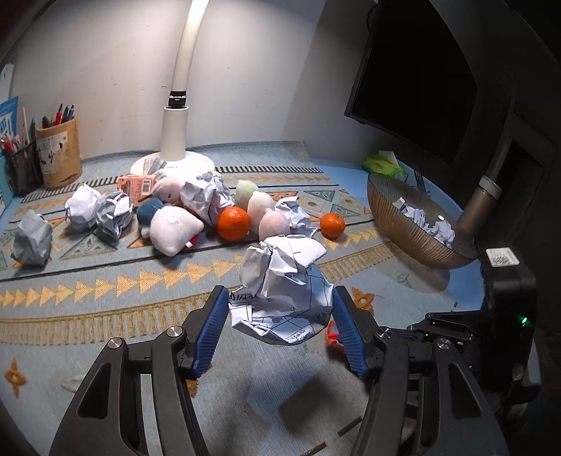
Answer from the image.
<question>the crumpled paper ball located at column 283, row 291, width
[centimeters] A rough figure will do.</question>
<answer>Best guess: 5 cm.</answer>
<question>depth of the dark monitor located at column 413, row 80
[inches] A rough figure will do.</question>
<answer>The camera is 16 in from the dark monitor located at column 413, row 80.</answer>
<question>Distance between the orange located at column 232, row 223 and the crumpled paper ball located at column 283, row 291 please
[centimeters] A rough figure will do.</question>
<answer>roughly 15 cm</answer>
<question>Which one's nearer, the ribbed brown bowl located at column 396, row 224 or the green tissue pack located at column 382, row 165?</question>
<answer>Pretty sure it's the ribbed brown bowl.</answer>
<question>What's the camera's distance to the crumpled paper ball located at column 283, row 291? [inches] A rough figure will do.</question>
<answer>Close to 4 in.</answer>
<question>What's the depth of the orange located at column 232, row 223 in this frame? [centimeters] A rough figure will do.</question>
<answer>It's about 24 cm away.</answer>
